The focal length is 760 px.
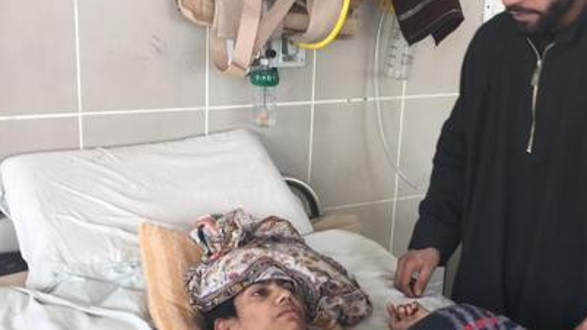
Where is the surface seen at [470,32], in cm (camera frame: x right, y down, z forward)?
(58, -43, 244)

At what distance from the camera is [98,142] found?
204 centimetres

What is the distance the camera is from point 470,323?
3.93 feet

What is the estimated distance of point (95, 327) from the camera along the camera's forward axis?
1560mm

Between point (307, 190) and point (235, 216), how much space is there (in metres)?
0.52

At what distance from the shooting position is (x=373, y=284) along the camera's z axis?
1.80 m

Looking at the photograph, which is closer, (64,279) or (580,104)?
(580,104)

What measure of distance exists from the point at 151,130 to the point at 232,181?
274mm

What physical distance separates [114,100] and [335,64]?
0.66 meters

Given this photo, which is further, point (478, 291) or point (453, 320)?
point (478, 291)

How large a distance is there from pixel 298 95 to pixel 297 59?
0.12 metres

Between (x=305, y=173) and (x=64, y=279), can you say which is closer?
(x=64, y=279)

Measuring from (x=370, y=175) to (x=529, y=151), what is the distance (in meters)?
1.00

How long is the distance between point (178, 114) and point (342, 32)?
0.51 m

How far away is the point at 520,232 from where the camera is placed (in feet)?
5.03

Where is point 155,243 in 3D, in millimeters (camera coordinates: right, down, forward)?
(-304, 173, 1712)

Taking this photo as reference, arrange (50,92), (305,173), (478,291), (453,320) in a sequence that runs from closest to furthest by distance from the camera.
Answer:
(453,320)
(478,291)
(50,92)
(305,173)

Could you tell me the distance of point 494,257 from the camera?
157 centimetres

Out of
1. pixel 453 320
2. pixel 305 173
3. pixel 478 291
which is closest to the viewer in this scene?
pixel 453 320

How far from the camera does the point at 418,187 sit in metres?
2.55

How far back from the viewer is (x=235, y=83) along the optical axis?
2152mm

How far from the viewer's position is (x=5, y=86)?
190 centimetres

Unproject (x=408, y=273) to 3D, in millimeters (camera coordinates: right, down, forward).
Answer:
(262, 249, 1720)
